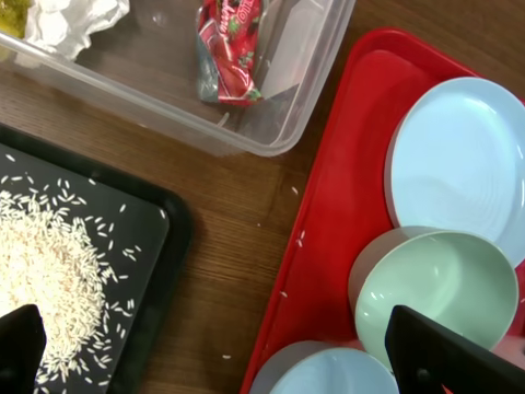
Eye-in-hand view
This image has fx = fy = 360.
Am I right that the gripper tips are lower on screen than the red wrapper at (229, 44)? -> Yes
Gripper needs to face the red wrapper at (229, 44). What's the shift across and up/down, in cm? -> 0.8 cm right; 6.0 cm up
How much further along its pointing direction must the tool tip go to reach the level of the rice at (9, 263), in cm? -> Approx. 11.9 cm
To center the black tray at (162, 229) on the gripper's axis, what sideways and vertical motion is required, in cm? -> 4.1 cm left; 6.3 cm down
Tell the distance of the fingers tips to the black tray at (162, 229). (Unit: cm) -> Approx. 17.1 cm
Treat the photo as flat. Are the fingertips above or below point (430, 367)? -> Above
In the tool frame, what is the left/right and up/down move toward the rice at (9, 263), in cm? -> 13.7 cm left; 6.9 cm down
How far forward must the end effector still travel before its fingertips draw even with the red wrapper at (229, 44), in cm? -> Approx. 19.6 cm
